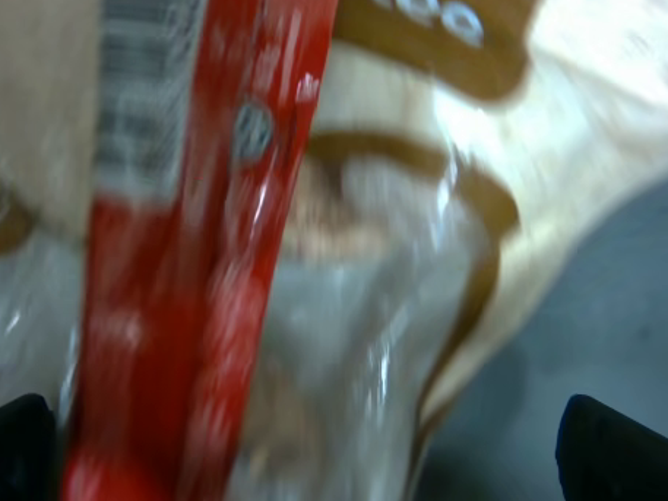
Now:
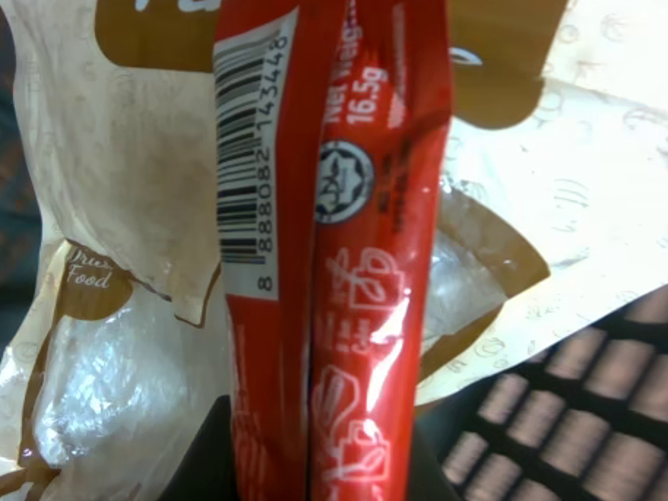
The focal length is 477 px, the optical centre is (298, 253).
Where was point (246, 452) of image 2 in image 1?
on the gripper
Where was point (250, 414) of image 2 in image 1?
on the gripper
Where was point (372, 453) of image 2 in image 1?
moved
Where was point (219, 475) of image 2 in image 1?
on the gripper
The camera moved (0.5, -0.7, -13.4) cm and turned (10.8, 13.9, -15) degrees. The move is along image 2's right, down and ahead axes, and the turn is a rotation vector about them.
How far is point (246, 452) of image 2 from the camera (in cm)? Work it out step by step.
In image 1: it moves with the camera, so can't triangulate
Depth by eye ≈ 6.0 cm
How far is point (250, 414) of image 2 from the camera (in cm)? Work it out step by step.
In image 1: it moves with the camera, so can't triangulate
Depth by eye ≈ 5.8 cm
